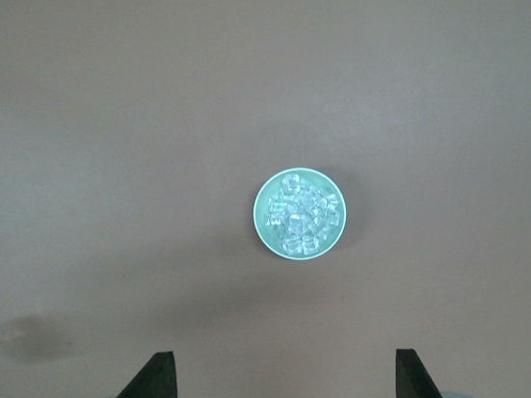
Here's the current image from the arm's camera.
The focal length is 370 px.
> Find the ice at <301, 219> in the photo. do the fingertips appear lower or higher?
lower
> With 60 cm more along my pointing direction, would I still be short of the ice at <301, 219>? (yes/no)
no
